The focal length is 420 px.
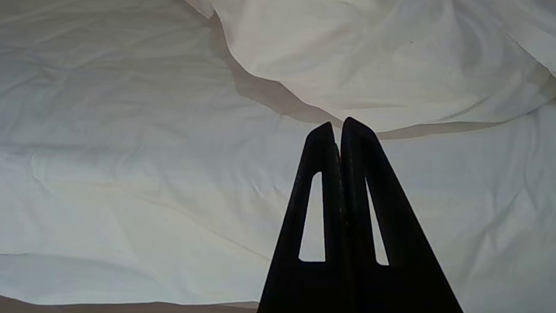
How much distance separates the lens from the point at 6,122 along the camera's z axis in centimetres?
52.4

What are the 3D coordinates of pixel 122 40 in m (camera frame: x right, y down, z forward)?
(-0.224, -0.169, 0.620)

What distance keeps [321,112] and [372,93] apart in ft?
0.330

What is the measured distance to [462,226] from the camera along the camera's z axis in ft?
1.427

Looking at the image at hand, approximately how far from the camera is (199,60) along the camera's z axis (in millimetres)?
570

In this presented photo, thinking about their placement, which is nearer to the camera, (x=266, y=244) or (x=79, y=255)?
(x=266, y=244)

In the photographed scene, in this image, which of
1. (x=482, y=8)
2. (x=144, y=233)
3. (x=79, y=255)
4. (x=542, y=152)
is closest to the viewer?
(x=482, y=8)

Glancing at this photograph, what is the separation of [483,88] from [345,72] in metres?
0.136

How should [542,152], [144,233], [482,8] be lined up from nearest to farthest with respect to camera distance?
[482,8] < [542,152] < [144,233]

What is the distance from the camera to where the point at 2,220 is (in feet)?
1.905

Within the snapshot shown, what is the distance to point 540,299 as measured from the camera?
47.8 cm

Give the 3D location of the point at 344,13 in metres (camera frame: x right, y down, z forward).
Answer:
(0.056, -0.120, 0.348)

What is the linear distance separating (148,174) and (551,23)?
44.2 cm

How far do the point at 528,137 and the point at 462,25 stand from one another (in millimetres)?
165

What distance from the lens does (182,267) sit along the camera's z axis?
21.90 inches

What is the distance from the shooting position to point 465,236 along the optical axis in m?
0.442

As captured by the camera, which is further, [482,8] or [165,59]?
[165,59]

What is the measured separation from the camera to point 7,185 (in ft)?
1.728

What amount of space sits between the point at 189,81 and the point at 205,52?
72 millimetres

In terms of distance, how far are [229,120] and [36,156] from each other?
22.8 centimetres

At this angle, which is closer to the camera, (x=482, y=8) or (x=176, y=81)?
(x=482, y=8)

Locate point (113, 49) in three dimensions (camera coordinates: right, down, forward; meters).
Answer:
(-0.230, -0.152, 0.603)

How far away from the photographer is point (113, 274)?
60.2 centimetres
